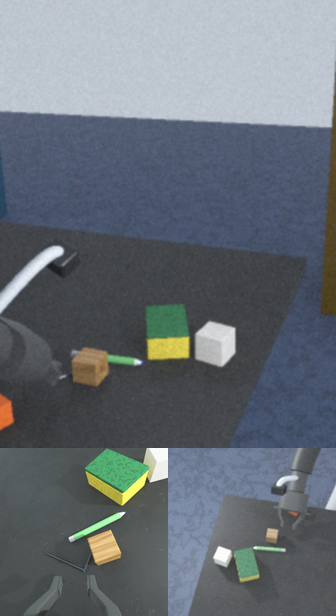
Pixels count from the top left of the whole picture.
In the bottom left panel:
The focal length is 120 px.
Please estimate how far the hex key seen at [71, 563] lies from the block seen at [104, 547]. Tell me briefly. Approximately 6.3 cm.
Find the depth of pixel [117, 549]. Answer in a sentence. The camera is 14.3 cm from pixel [117, 549].
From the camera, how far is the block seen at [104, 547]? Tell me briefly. Approximately 14.7 cm.
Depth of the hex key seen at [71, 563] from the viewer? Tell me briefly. Approximately 18.1 cm.
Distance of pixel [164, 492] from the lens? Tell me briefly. 19.1 cm from the camera.
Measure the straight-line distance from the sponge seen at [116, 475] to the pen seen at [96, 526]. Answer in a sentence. It's about 8.4 cm.
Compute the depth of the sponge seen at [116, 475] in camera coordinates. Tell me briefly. Around 18.0 cm.
